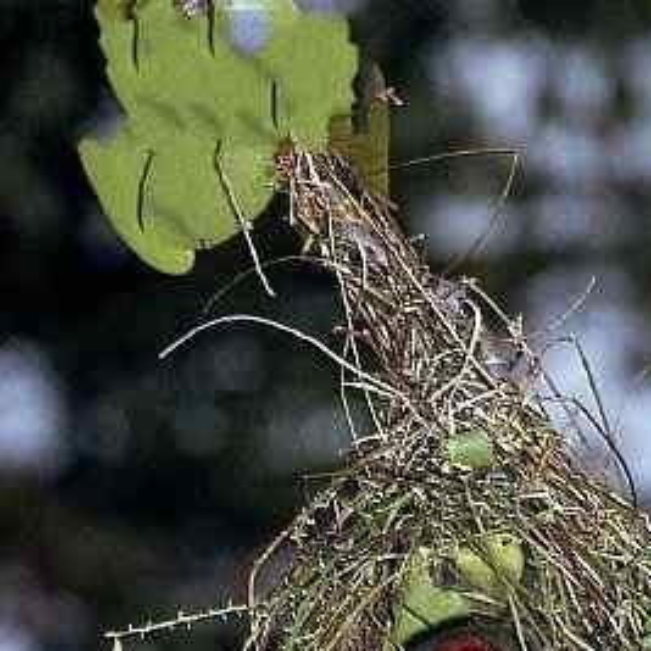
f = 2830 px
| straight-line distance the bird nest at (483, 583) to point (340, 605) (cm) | 3.9 |
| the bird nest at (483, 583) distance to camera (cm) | 74.8 |
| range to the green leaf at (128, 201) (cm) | 70.4 |
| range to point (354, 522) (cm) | 73.8 |
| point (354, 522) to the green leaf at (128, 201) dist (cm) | 10.2 |
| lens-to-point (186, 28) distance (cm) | 66.7 |
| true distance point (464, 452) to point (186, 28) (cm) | 12.3 |
